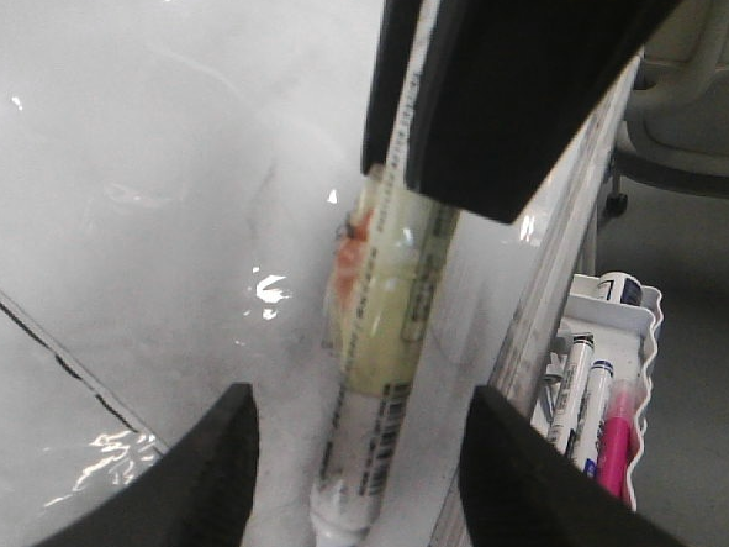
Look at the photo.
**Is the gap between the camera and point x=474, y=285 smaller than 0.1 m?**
Nope.

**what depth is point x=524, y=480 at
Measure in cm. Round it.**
8 cm.

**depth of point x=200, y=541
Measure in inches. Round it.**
3 in.

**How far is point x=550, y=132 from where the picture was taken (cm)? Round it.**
10 cm.

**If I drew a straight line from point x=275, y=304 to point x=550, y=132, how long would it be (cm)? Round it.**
12 cm.

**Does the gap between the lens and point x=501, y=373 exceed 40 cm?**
Nope.

